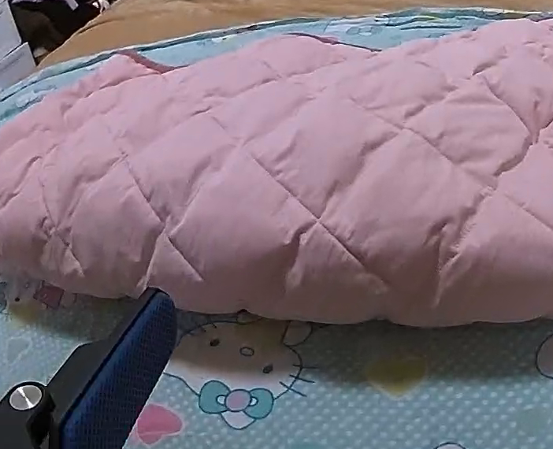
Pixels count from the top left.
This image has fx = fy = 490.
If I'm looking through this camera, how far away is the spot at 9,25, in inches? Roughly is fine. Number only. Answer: 62
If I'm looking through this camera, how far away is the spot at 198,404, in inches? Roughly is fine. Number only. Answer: 11
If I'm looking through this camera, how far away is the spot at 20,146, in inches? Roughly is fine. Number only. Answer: 16
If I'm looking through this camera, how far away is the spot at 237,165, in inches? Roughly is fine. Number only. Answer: 11
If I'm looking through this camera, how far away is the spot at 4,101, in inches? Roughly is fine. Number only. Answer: 33
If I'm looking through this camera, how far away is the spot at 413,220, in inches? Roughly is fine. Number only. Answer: 9
